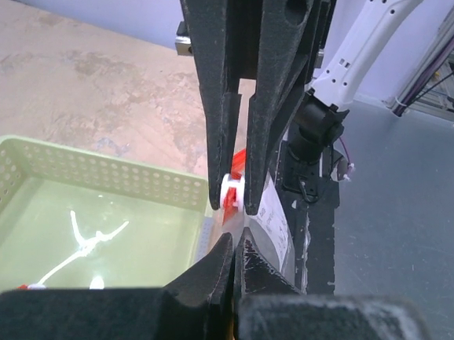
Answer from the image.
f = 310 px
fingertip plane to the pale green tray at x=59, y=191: 217 millimetres.
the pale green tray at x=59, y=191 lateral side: Left.
